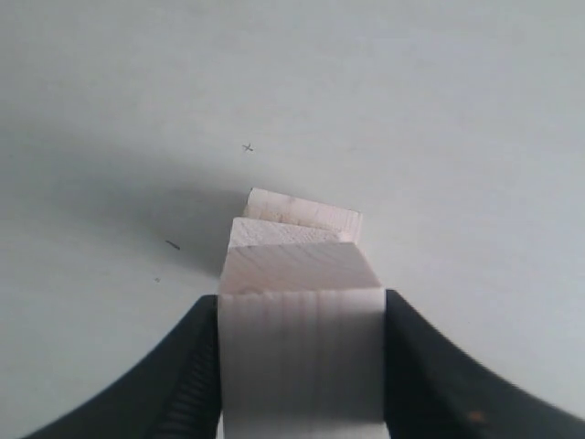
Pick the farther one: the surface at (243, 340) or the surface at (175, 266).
surface at (175, 266)
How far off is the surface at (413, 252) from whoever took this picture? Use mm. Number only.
378
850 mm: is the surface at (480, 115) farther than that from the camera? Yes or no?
No
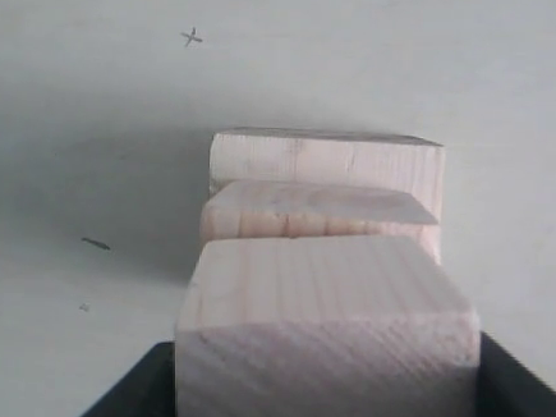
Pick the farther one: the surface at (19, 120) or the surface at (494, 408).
surface at (19, 120)
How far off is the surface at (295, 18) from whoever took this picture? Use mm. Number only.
281
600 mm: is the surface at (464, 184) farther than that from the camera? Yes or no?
No
